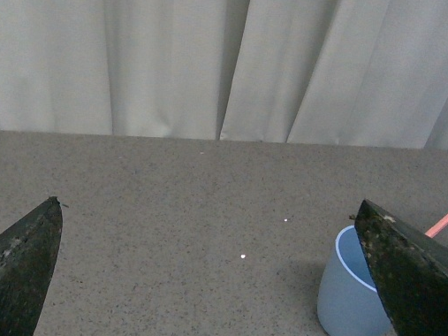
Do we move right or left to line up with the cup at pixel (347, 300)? right
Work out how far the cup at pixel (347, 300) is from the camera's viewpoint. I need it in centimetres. 31.2
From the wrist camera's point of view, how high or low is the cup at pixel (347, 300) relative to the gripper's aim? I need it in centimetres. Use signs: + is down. 20.9
